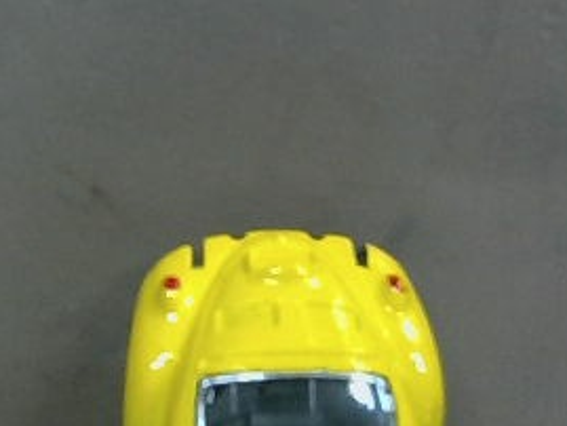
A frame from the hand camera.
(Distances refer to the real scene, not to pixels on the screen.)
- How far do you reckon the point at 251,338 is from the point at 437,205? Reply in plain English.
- The estimated distance from the point at 437,205 to the point at 251,338 is 4.7 cm.
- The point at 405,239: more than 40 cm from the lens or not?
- Nope.
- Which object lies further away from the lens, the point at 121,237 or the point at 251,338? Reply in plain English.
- Of the pair the point at 121,237 and the point at 251,338, the one farther out is the point at 121,237.
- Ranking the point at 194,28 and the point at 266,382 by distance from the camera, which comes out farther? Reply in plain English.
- As for the point at 194,28 and the point at 266,382, the farther away is the point at 194,28.
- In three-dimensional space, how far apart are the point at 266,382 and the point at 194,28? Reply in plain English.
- As the crow flies, the point at 266,382 to the point at 194,28 is 6.0 cm.
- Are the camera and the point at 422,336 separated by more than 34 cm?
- Nope.
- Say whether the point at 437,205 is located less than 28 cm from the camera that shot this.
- Yep.
